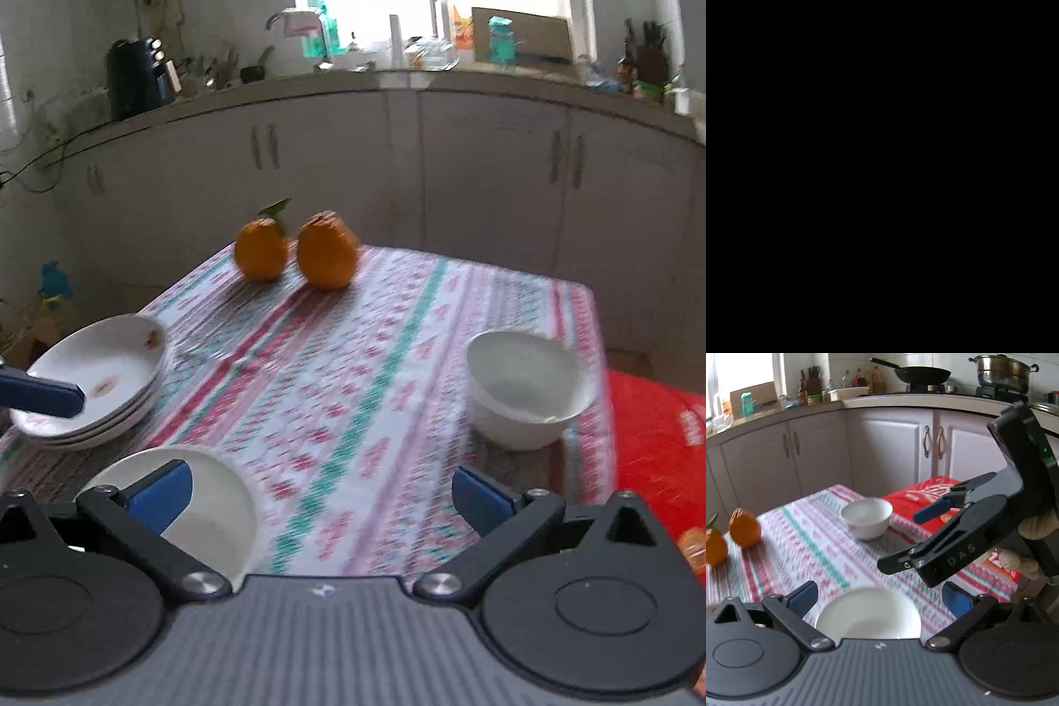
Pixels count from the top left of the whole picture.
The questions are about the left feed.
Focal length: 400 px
Input: The spot at pixel 110,236 farther than the spot at pixel 238,283 by, in mm? Roughly is fine. Answer in JSON.
Output: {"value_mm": 961}
Input: The spot at pixel 596,104 farther than the spot at pixel 185,438 by, in mm? Roughly is fine. Answer in JSON.
Output: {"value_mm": 369}
Input: The spot at pixel 161,218 farther than the spot at pixel 505,122 by, in mm? Roughly is fine. Answer in JSON.
Output: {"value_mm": 527}
Input: Checking: how far is the spot at pixel 307,42 from my camera right now, in mm? Roughly is fine. Answer in JSON.
Output: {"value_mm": 1217}
Input: How far is the spot at pixel 238,283 away from the spot at pixel 110,236, in mm? Roughly is fine. Answer in JSON.
Output: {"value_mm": 1382}
